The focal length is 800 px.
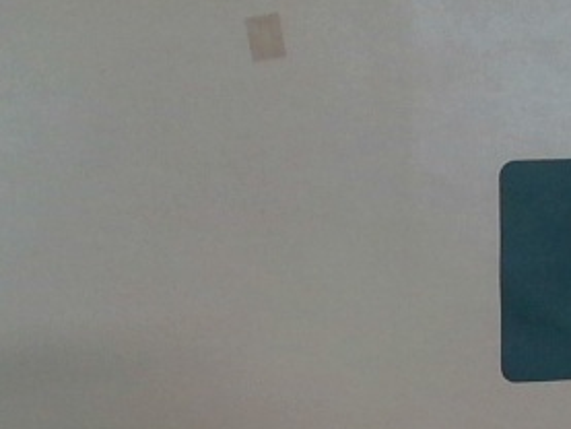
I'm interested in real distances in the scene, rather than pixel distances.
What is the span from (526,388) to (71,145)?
0.37 meters

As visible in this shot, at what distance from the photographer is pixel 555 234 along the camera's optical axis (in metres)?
0.57

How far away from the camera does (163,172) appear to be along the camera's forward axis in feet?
1.90

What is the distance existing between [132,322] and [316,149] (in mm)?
181

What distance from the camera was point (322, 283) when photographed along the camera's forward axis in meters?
0.58

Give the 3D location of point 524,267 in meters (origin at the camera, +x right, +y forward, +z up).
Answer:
(0.174, 0.570, -0.038)

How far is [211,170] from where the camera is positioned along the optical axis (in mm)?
577

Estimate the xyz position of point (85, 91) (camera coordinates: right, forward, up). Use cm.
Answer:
(-13.7, 57.8, 8.3)

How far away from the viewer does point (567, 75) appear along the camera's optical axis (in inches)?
22.19

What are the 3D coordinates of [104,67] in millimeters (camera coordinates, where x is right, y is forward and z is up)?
(-123, 577, 100)

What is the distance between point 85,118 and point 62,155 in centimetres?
3.1

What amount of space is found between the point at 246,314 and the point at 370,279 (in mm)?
93

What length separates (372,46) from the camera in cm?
56.9

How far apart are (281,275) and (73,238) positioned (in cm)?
15.0

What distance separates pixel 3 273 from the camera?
0.59 m

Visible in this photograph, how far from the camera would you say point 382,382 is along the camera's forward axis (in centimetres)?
57.7

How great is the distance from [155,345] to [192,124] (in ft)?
0.52

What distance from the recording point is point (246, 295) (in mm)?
579
